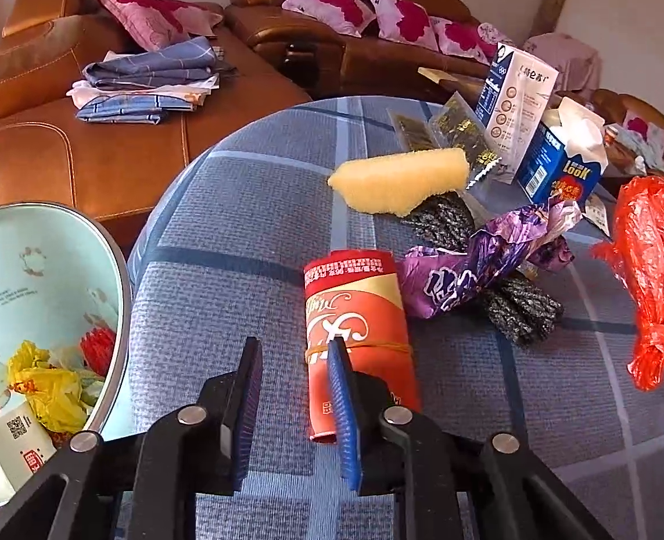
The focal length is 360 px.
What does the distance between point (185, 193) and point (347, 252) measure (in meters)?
0.111

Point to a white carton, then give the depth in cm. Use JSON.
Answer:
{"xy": [517, 102], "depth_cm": 26.8}

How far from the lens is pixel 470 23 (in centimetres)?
228.6

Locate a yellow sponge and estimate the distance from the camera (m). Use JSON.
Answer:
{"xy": [401, 181], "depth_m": 0.214}

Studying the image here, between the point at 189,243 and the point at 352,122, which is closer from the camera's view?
the point at 189,243

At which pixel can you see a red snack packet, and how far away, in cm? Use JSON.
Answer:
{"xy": [357, 332], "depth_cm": 14.4}

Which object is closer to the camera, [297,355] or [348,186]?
[297,355]

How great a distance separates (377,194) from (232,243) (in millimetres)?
97

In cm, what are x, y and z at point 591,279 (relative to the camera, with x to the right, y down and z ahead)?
(23.0, 1.0, 25.6)

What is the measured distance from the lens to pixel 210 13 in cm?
147.7

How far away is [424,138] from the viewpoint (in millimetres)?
333

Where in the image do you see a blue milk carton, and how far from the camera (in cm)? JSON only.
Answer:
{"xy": [563, 163], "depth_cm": 27.9}

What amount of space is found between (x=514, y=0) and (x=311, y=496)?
4166mm

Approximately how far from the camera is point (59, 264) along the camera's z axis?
22.4 centimetres

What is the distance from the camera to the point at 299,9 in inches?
64.11

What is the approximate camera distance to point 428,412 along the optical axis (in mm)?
152

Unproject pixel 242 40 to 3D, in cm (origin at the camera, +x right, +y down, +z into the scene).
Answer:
(-40.6, -111.0, 143.8)

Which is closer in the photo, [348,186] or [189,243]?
[189,243]

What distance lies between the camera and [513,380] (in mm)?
175

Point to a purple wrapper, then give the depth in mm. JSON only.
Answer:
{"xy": [479, 262], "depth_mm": 174}

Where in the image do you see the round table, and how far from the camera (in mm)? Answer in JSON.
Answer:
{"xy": [235, 239], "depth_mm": 188}

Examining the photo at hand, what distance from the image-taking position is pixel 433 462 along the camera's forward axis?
6.3cm

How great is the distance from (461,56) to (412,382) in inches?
102.30
